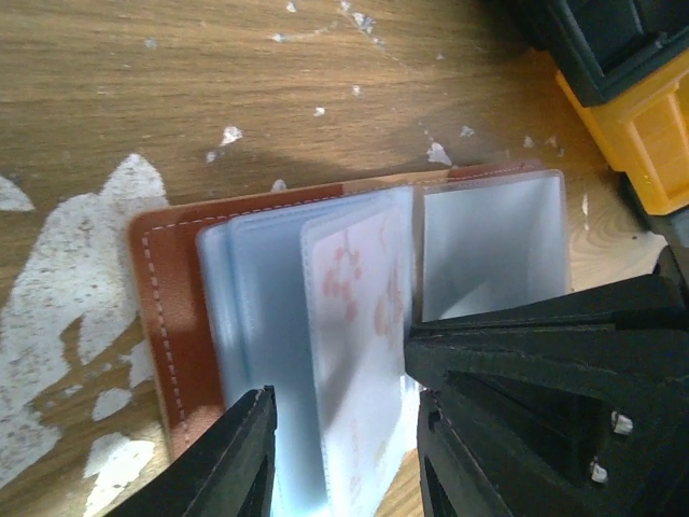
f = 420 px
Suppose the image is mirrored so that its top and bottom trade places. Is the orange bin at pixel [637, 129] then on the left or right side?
Right.
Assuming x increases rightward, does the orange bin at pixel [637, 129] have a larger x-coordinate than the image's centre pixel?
Yes.
